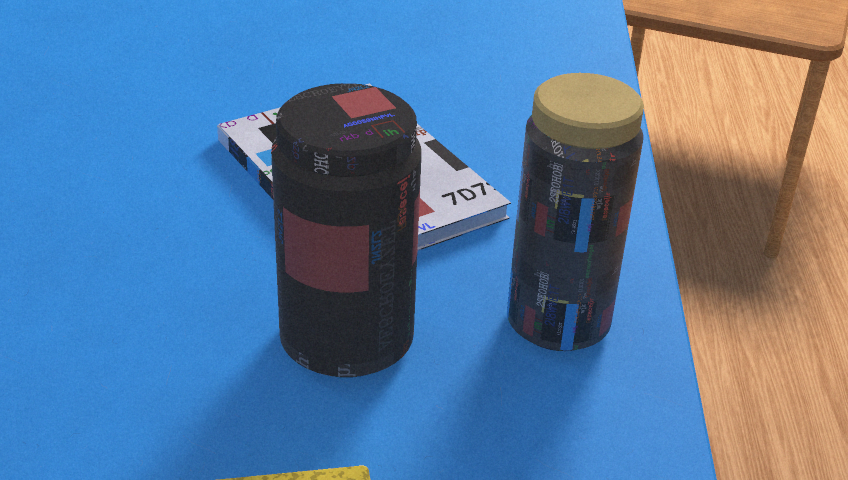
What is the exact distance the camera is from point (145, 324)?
2.220ft

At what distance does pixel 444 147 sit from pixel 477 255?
110 mm

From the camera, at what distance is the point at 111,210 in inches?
30.19

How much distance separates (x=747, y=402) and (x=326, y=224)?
154.1cm

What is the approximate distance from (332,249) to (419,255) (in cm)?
15.8

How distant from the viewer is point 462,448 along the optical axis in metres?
0.61

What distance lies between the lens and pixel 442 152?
81.5 cm

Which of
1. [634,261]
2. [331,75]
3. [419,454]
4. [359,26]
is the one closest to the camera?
[419,454]

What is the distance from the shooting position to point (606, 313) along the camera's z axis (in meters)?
0.66

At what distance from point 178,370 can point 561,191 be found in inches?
9.12

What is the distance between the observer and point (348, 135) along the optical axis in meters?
0.57

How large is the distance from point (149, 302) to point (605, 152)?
285 mm

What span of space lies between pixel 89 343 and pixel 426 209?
22.7 centimetres

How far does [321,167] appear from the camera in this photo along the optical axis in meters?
0.56

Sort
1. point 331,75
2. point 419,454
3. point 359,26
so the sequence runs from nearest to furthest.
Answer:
point 419,454 → point 331,75 → point 359,26

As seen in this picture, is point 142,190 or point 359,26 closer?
point 142,190

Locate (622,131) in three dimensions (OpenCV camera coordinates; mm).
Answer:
(99, -54, 586)

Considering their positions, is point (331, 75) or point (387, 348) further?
point (331, 75)

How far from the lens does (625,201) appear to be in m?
0.62

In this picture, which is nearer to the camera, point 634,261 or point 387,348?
point 387,348

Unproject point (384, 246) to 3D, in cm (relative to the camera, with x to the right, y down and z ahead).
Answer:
(-2.0, 0.3, 59.4)

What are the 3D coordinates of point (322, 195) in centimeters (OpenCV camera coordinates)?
(-4.9, -2.2, 57.0)

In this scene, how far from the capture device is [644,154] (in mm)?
848
